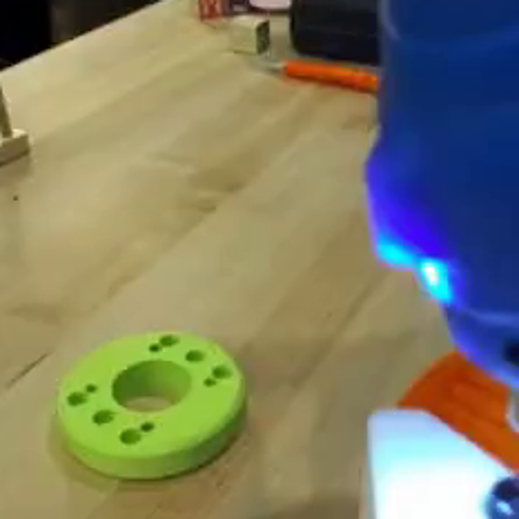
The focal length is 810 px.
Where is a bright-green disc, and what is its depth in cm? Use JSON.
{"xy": [150, 402], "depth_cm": 40.7}
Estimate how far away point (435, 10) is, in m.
0.093
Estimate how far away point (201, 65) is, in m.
0.803
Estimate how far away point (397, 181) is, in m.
0.094
